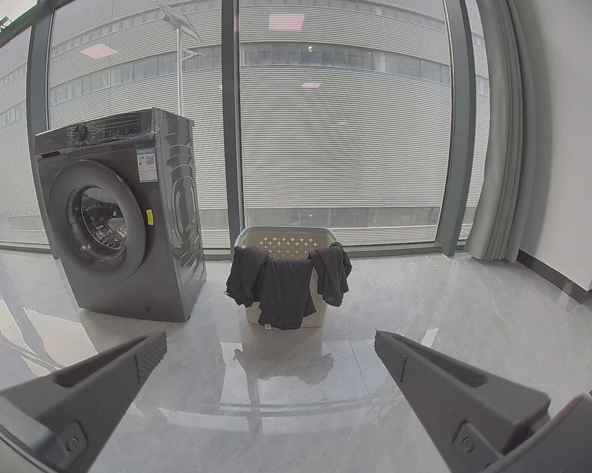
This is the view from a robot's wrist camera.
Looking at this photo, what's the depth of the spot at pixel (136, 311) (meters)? 0.786
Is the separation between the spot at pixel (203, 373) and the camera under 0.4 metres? No.
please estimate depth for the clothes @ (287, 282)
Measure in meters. 0.749
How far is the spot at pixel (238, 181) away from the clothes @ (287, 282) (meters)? 0.670
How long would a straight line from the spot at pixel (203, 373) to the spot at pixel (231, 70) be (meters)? 1.315
